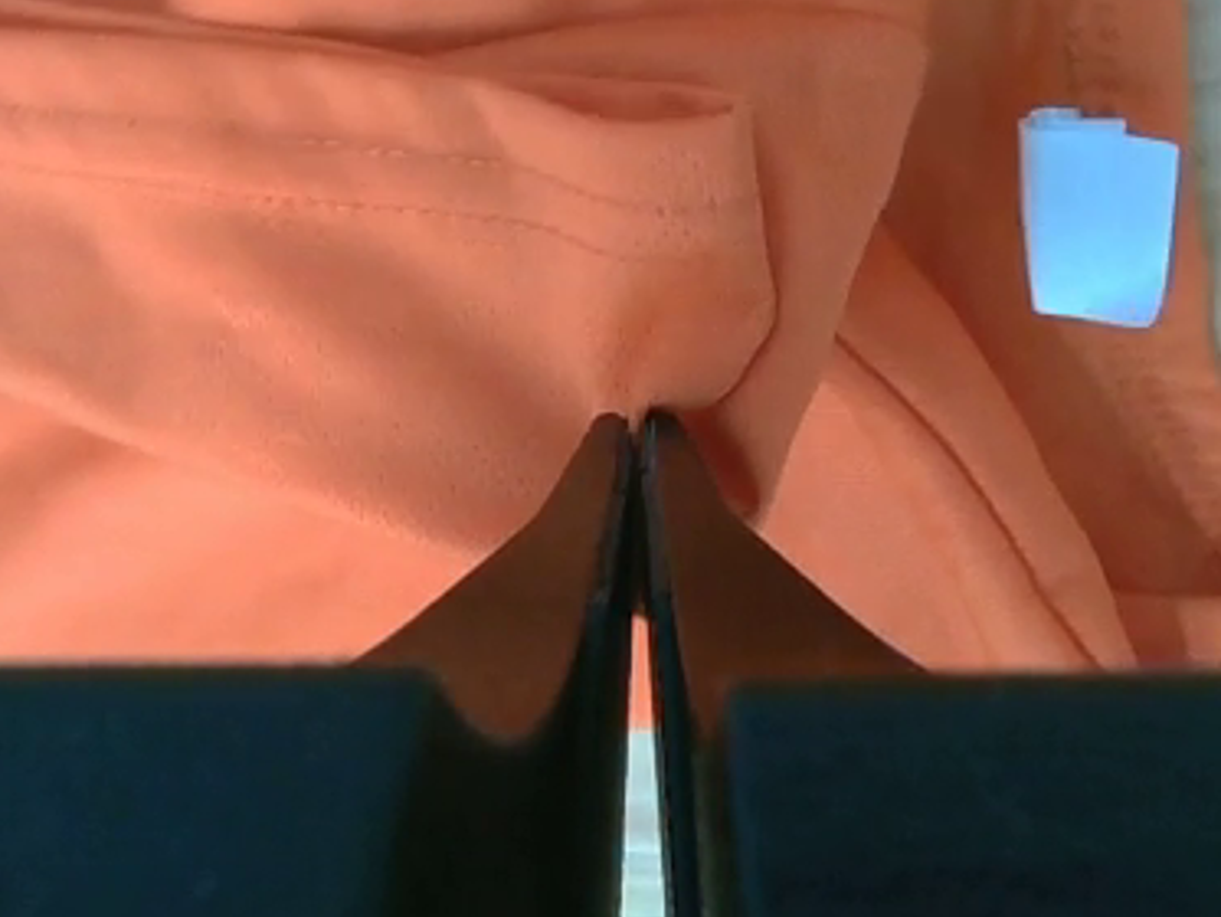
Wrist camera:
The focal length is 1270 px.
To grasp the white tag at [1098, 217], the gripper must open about 0.018 m.
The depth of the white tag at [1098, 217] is 0.156 m.
